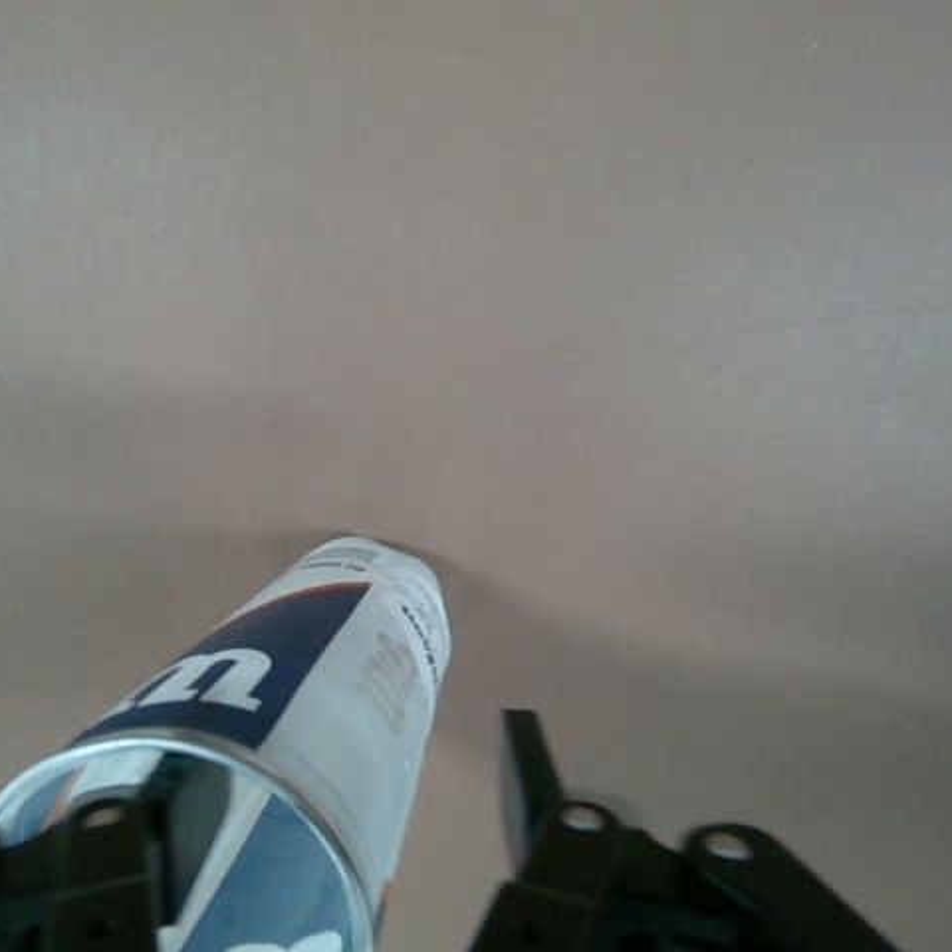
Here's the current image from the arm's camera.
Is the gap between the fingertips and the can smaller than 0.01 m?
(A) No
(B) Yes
(A) No
